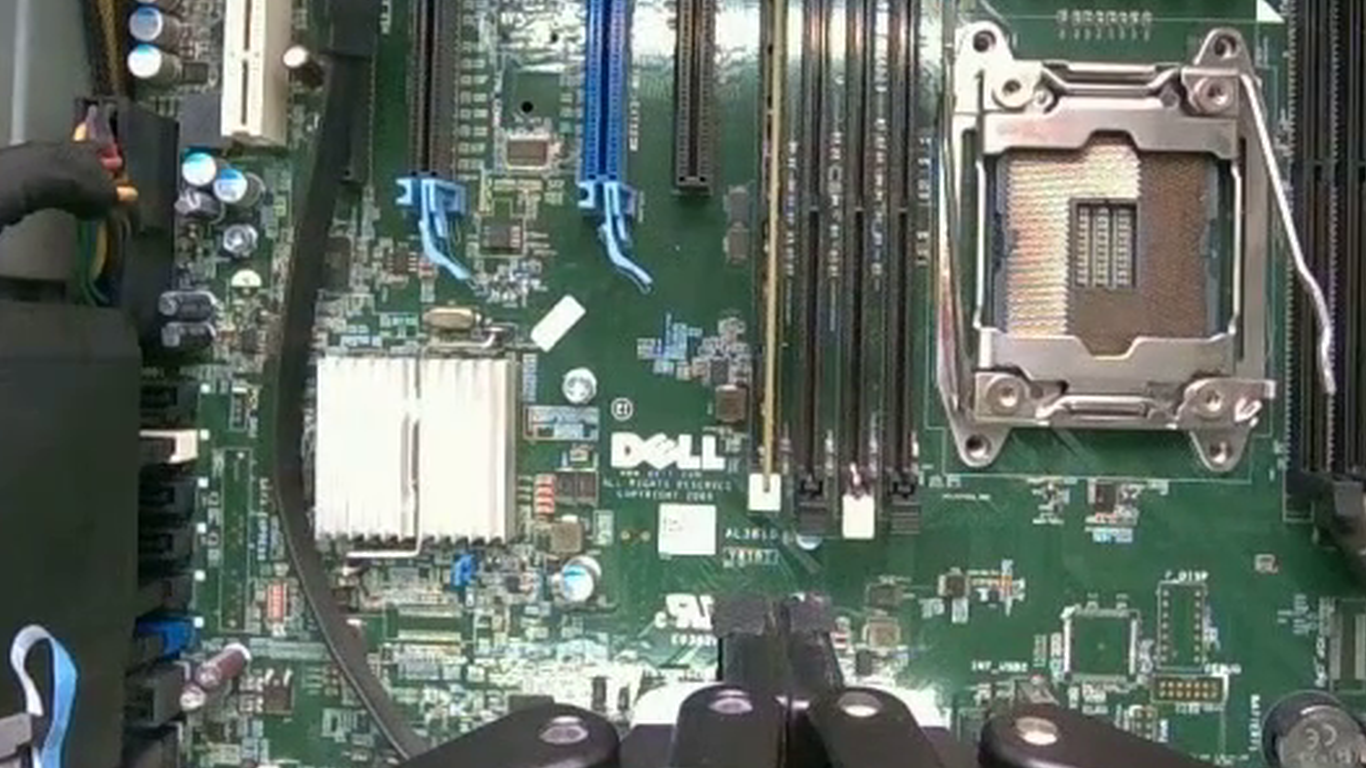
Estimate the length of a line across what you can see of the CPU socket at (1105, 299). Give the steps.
True span: about 8.3 cm
Opposite edges: (1103, 428), (1111, 66)
Span in pixels = sqrt((1111 - 1103)^2 + (428 - 66)^2) = 362 px
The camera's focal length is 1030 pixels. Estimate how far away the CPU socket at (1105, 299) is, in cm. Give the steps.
Depth = focal length * true span / span in pixels = 1030 * 8.3 / 362 = 23.6 cm
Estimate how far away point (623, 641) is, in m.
0.24
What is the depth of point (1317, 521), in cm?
23.3
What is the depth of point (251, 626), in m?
0.24
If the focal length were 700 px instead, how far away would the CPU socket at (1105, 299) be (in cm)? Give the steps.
Depth = focal length * true span / span in pixels = 700 * 8.3 / 362 = 16.0 cm
